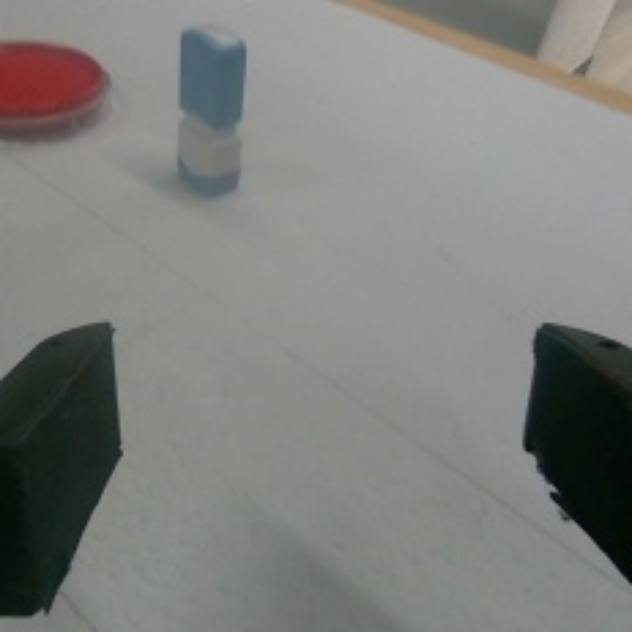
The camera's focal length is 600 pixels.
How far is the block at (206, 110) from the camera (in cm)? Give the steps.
Real span ≈ 2.4 cm
Edge pixels: (181, 110), (242, 110)
Span in the image = 242 - 181 = 61 px
Distance from the camera = focal length × real span / span in the image = 600 × 2.4 / 61 = 23.6 cm
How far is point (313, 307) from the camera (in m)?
0.21
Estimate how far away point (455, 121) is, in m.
0.32
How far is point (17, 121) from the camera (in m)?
0.25
